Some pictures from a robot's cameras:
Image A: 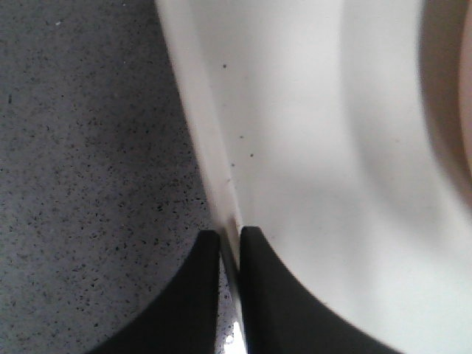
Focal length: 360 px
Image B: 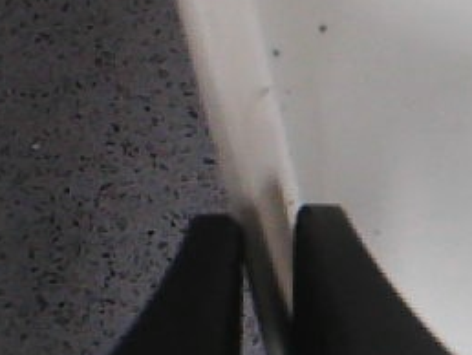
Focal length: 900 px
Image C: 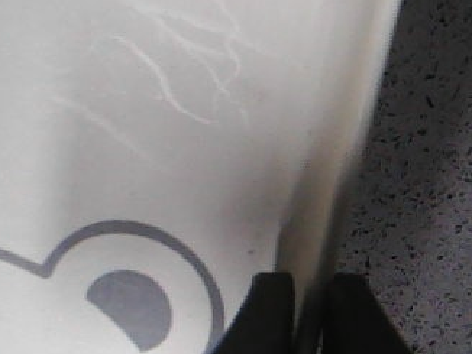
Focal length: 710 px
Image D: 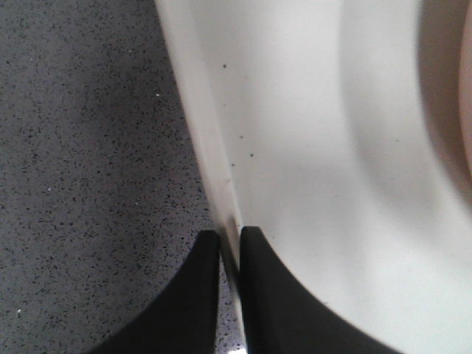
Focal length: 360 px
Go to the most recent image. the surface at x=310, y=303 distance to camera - 7.6 cm
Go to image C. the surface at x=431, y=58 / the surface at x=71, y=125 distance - 15.1 cm
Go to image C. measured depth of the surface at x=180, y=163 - 14.4 cm
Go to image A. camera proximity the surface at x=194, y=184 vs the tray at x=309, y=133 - the tray at x=309, y=133
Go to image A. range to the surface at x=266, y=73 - 14.2 cm
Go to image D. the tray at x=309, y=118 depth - 12.4 cm
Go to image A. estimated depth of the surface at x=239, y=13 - 14.2 cm
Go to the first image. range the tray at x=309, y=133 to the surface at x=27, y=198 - 21.7 cm
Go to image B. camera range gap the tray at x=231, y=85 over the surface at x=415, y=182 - 2.4 cm
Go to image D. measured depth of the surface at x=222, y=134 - 12.9 cm
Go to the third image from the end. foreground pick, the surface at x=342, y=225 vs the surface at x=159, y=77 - the surface at x=342, y=225
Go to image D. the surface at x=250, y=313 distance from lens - 8.8 cm
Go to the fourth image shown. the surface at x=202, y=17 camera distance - 12.0 cm
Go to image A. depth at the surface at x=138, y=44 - 27.7 cm
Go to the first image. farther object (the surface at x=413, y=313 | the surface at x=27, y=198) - the surface at x=27, y=198
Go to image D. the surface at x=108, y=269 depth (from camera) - 26.4 cm
